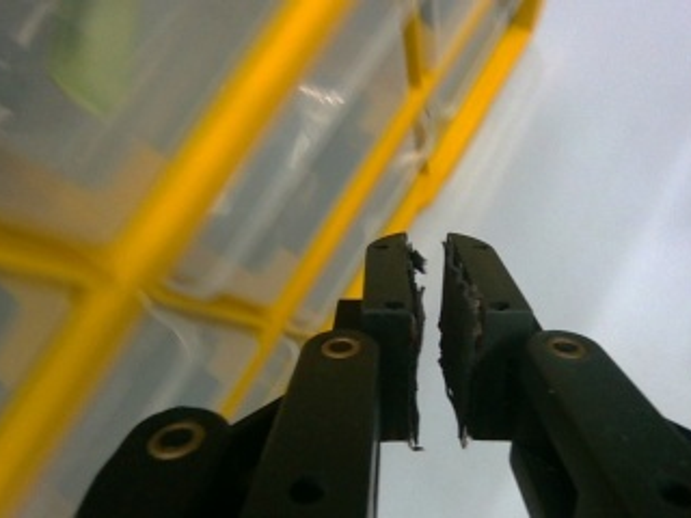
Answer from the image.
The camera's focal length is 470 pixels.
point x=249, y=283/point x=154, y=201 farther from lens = Point x=249, y=283
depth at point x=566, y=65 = 12.5 in
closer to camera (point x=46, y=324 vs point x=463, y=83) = Point x=46, y=324
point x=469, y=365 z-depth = 3.2 in
